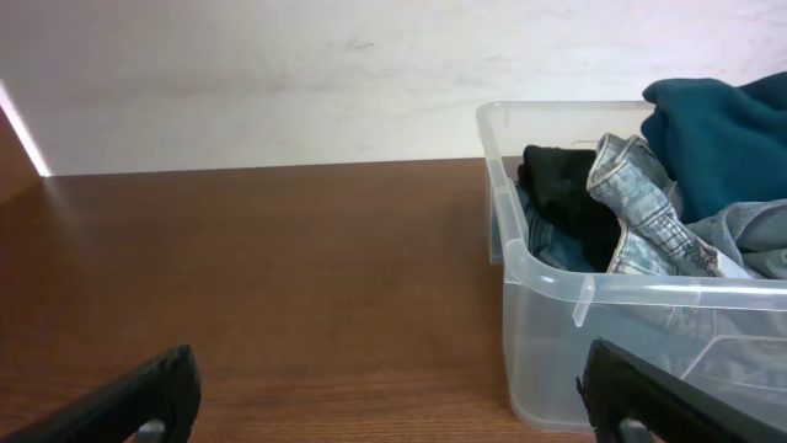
Prompt: Robot, is the teal garment seen at (715, 129) under 230 mm from your finger tips?
Response: nope

Prompt: Distance between end-effector fingertips and the container seen at (701, 325)? Answer in a sentence.
Response: Distance is 172 mm.

